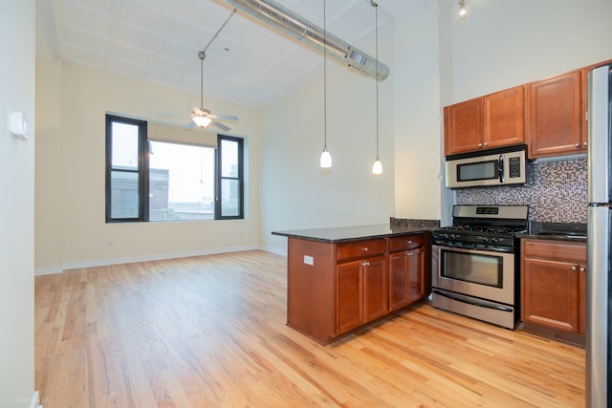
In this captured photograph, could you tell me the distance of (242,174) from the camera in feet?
24.9

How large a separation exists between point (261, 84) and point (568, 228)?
5504 millimetres

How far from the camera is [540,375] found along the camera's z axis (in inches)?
80.2

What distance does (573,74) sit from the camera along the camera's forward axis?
263 cm

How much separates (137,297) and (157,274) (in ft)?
4.08

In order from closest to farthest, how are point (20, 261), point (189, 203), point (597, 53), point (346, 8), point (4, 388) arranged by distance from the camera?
point (4, 388) → point (20, 261) → point (597, 53) → point (346, 8) → point (189, 203)

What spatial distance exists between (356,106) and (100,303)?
4694mm

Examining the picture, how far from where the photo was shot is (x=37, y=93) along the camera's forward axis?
4.71 m

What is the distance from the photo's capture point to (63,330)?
8.91ft

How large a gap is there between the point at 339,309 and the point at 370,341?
1.44 feet

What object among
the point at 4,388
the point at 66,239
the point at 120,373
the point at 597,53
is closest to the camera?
the point at 4,388

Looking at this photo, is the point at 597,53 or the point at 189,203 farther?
the point at 189,203

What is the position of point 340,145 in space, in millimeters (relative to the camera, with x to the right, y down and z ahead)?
(647, -1082, 5254)

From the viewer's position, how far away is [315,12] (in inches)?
149

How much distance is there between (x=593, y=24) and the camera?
110 inches

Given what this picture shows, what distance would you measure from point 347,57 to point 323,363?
376 cm

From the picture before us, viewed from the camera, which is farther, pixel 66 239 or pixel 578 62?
pixel 66 239

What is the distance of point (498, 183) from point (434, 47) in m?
1.96

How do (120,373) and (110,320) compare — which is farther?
(110,320)

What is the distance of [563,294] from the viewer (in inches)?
97.3

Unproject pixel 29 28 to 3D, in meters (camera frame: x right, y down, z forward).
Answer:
(-1.47, -0.93, 1.50)

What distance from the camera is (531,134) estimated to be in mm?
2910

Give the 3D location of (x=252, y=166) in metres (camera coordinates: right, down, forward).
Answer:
(-1.40, -0.99, 7.49)
